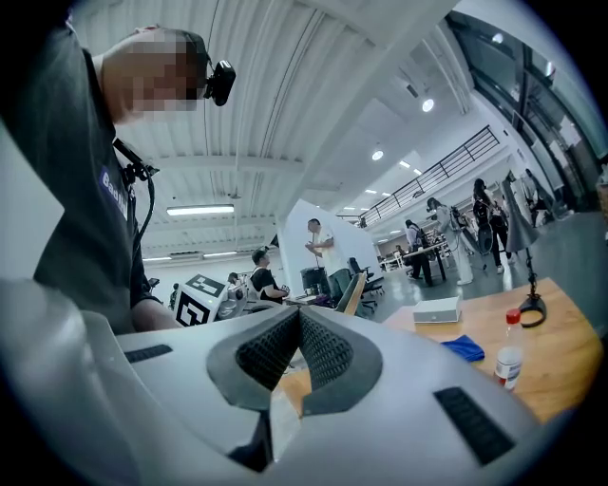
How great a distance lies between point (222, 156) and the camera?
5.745 feet

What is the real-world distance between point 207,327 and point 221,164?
7.429 ft

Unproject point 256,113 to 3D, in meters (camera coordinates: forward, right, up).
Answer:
(1.331, -0.560, 1.498)

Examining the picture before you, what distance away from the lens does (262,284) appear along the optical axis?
4.748 ft

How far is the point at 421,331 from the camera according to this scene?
0.523 meters

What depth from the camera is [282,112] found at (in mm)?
1405

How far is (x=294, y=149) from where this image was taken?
1.996 m

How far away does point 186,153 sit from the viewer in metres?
1.509

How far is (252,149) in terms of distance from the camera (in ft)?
5.935

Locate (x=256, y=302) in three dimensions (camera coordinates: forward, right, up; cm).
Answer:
(25.0, -8.7, -11.7)

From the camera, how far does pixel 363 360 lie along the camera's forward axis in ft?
0.159

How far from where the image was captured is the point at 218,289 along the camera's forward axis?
20.2 centimetres

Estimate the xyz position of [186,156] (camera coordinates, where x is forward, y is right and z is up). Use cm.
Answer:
(153.5, -165.6, 119.0)
